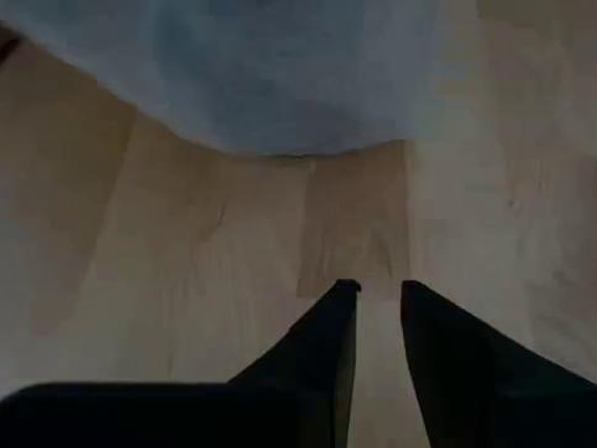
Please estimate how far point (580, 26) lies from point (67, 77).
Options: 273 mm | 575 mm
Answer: 273 mm
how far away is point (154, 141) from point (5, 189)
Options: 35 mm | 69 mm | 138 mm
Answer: 69 mm
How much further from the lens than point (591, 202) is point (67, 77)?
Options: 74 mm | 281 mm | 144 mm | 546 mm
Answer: 74 mm
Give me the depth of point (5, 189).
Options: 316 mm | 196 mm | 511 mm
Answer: 196 mm
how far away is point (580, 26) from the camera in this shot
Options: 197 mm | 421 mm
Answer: 197 mm
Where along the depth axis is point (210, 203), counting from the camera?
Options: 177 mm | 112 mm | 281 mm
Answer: 177 mm
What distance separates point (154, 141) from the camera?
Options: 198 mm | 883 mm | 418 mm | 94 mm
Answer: 198 mm
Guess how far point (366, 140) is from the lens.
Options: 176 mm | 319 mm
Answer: 176 mm
